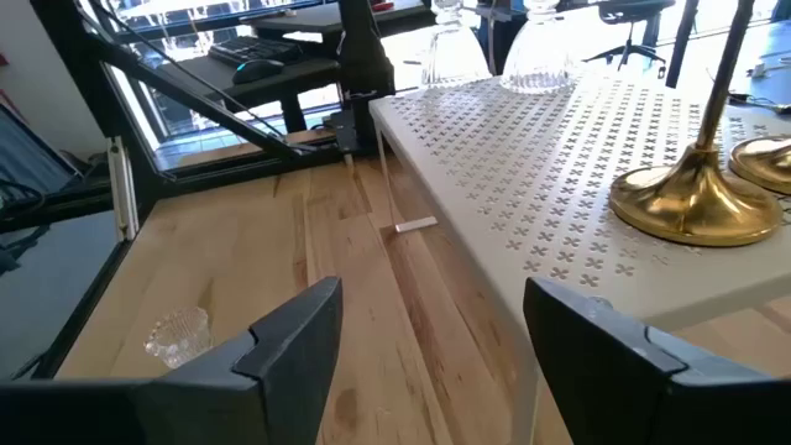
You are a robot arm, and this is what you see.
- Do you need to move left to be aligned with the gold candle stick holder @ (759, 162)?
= no
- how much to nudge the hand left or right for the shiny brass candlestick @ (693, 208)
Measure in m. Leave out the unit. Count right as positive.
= 0.116
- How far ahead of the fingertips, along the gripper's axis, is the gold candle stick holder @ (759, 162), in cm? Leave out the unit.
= 11.1
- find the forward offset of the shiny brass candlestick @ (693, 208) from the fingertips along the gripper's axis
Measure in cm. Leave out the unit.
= 6.9
